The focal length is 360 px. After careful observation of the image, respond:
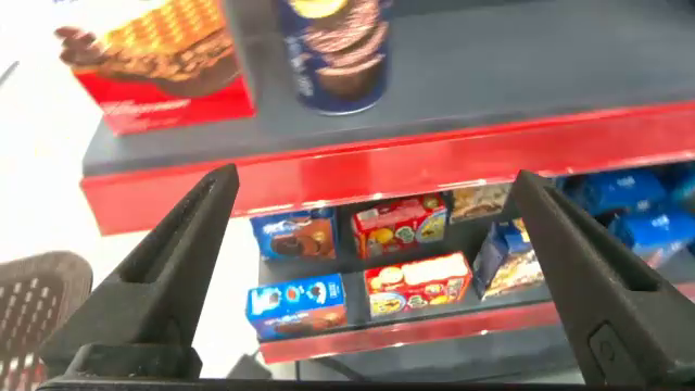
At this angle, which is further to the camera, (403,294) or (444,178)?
(403,294)

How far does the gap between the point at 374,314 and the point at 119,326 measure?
0.47 m

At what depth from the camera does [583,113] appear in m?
0.23

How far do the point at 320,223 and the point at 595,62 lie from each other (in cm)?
38.0

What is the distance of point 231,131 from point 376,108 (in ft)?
0.31

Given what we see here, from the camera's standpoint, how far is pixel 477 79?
0.24m

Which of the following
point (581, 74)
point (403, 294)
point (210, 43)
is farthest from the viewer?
point (403, 294)

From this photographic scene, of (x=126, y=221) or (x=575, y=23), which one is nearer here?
(x=126, y=221)

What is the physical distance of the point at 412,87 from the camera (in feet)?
0.79

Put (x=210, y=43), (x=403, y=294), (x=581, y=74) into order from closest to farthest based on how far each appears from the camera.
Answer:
(x=210, y=43) < (x=581, y=74) < (x=403, y=294)

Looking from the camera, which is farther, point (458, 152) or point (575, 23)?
point (575, 23)

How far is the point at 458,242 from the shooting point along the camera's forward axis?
0.58m

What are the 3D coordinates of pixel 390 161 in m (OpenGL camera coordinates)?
(0.027, 0.024, -0.222)

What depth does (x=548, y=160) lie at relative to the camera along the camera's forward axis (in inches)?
9.20

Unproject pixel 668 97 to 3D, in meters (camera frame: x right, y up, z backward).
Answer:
(0.208, 0.067, -0.228)

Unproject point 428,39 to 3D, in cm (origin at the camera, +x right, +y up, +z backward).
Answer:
(6.4, 12.6, -27.7)

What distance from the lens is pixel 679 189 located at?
490mm

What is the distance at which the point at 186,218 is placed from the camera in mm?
99

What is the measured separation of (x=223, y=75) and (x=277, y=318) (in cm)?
35.0

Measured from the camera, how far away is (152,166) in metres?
0.22

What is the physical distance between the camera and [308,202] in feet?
0.75

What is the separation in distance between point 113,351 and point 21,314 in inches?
10.45

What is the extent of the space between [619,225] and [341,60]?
1.651 feet
